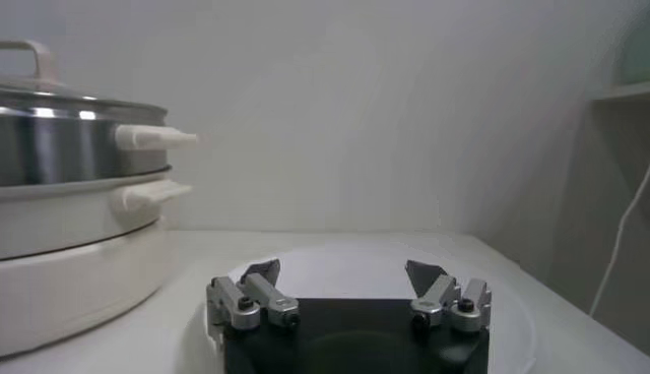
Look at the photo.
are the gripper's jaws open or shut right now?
open
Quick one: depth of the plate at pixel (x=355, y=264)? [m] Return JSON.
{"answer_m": 0.453}
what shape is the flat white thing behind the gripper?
it's round, like a disc.
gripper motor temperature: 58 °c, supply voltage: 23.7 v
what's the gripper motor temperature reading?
the gripper motor is at 58 °c.
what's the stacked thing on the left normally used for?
cooking or steaming food
